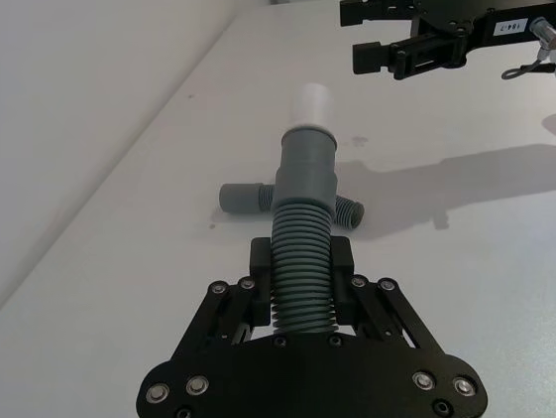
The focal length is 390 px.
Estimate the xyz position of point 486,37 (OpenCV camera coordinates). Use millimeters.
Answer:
(153, -126, 280)

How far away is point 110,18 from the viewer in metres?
0.489

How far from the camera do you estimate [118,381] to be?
0.306 metres

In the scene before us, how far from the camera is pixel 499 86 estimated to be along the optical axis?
477 mm

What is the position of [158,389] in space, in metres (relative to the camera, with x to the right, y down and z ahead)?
(-0.032, 0.048, 0.104)

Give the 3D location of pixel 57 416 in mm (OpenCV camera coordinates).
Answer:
(-166, 156, 295)

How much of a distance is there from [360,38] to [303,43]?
9.8 centimetres

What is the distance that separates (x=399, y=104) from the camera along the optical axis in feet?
1.598

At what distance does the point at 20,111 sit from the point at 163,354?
11.01 inches

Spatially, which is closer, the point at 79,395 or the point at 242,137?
the point at 79,395

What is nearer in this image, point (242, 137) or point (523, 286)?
point (523, 286)

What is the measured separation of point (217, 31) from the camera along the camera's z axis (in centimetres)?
75.8

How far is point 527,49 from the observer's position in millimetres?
539

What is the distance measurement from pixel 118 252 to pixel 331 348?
0.336m

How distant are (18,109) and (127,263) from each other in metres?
0.186

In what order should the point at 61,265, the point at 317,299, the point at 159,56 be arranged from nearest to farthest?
1. the point at 317,299
2. the point at 61,265
3. the point at 159,56

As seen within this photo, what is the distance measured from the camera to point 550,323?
272 millimetres

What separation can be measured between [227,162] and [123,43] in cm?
22.5

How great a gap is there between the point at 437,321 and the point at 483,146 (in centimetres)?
21.4

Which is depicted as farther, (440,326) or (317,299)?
(440,326)

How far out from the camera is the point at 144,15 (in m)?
0.550

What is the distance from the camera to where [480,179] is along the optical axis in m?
0.376

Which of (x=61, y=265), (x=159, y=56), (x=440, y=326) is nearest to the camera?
(x=440, y=326)
